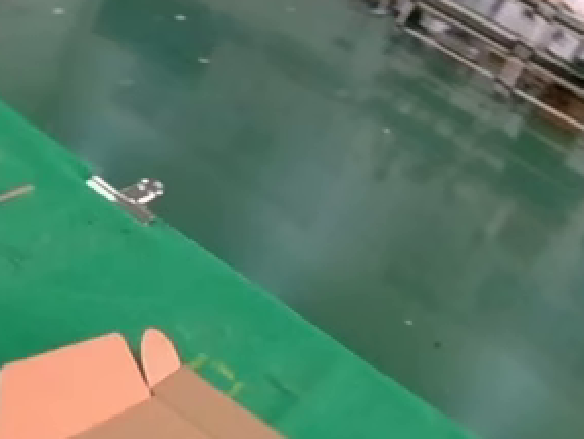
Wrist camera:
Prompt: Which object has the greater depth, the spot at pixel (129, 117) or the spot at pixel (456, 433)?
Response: the spot at pixel (129, 117)

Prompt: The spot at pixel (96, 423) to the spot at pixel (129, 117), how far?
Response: 239.5 cm

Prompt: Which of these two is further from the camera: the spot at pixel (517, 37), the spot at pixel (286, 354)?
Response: the spot at pixel (517, 37)

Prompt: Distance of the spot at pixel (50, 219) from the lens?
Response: 65.4 cm

